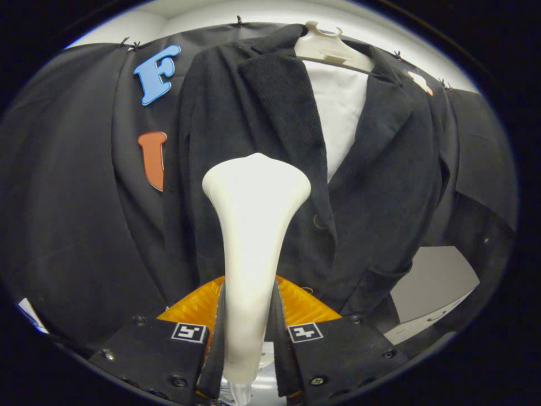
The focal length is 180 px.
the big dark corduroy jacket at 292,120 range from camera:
16 cm
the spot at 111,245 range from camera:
54 cm
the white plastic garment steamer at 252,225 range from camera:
13 cm
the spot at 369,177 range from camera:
19 cm
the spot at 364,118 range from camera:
17 cm
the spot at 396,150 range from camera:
18 cm
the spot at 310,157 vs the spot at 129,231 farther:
the spot at 129,231
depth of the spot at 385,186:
20 cm
